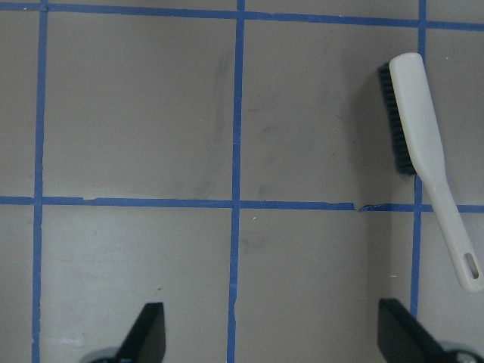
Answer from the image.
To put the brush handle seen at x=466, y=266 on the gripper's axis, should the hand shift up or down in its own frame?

Move down.

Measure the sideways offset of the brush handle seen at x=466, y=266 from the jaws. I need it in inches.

Maybe 8.7 in to the right.

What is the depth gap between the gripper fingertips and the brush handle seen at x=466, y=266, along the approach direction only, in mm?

Approx. 207 mm.

